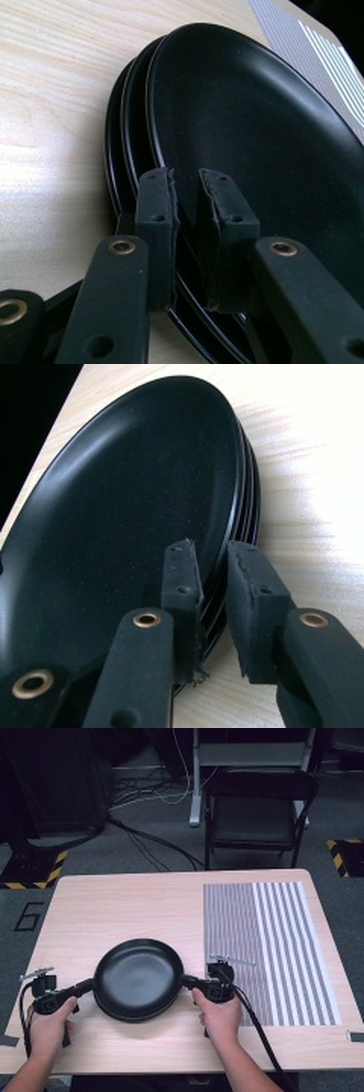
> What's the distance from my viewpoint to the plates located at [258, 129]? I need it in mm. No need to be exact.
Somewhere near 230 millimeters.
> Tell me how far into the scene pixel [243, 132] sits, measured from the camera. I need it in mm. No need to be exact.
About 221 millimeters.
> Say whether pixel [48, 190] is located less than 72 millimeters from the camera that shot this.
No.
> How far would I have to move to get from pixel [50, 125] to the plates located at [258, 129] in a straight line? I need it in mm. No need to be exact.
roughly 138 millimeters
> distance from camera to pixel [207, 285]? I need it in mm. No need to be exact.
Somewhere near 87 millimeters.
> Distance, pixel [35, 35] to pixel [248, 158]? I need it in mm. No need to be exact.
I get 145 millimeters.
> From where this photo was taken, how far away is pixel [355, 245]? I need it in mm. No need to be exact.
Depth: 221 millimeters.
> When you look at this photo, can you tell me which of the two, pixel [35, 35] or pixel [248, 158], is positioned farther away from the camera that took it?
pixel [248, 158]
